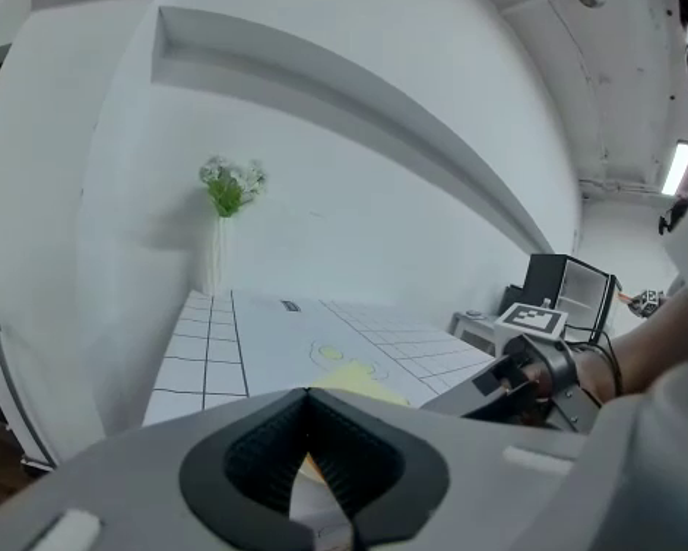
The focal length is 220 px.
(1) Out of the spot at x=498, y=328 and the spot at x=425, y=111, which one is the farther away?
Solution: The spot at x=425, y=111
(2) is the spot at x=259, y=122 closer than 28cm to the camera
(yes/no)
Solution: No
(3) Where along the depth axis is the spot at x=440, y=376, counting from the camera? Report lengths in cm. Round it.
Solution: 41cm
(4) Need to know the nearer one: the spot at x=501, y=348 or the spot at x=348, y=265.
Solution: The spot at x=501, y=348
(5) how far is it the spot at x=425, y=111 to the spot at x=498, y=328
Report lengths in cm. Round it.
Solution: 76cm
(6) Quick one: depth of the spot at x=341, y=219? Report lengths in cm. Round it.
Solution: 75cm
